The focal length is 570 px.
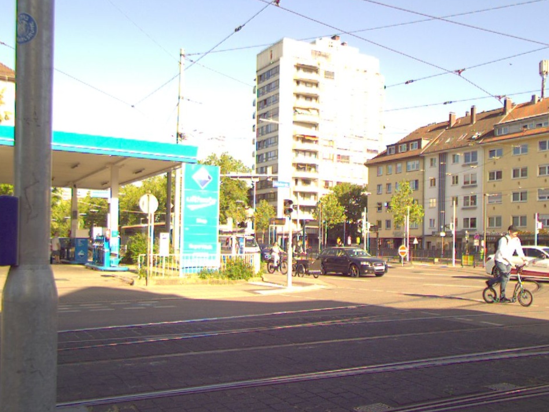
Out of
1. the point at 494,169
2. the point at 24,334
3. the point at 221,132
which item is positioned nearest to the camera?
the point at 24,334

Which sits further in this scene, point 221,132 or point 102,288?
point 221,132

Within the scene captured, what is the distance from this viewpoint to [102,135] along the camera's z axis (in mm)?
22481

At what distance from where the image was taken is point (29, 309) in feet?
37.2

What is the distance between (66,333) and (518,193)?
7197cm

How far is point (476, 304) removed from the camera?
12429 mm

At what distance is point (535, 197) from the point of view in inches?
2598

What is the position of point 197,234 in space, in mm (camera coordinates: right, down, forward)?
(-2680, 976, 19832)

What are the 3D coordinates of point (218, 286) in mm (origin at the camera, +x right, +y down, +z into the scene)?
(-1678, 2335, 16962)

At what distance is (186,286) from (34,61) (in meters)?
15.5

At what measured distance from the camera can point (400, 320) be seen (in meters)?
9.72

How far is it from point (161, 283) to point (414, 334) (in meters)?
10.3

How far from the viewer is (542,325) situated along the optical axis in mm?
9474

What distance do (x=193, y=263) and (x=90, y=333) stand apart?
11690 millimetres

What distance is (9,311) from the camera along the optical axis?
1098 cm

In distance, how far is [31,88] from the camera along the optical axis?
1663mm

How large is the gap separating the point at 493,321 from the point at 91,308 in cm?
770

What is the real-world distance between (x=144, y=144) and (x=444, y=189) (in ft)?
202

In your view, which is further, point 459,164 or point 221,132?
point 459,164

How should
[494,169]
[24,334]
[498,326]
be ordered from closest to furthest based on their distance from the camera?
1. [24,334]
2. [498,326]
3. [494,169]

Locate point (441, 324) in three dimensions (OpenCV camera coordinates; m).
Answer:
(2.78, 1.90, 9.39)

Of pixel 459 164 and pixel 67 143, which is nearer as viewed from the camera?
pixel 67 143

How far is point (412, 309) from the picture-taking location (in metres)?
11.1
